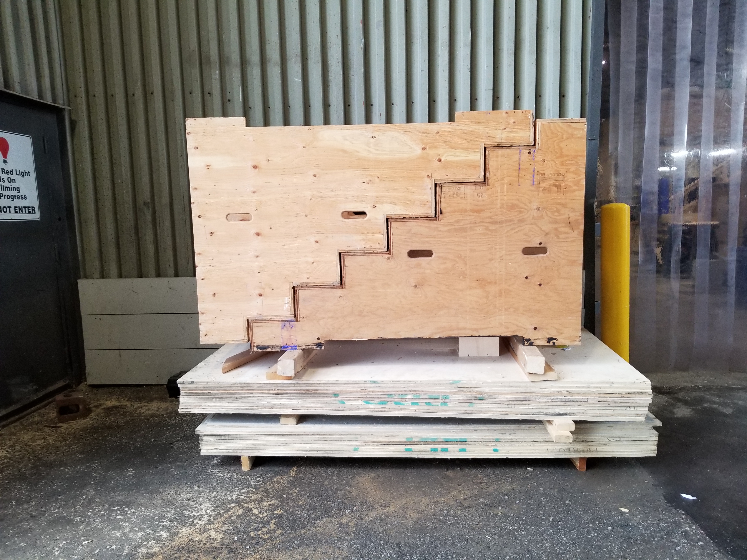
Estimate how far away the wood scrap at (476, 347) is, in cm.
341.5
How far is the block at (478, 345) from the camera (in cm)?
341.5
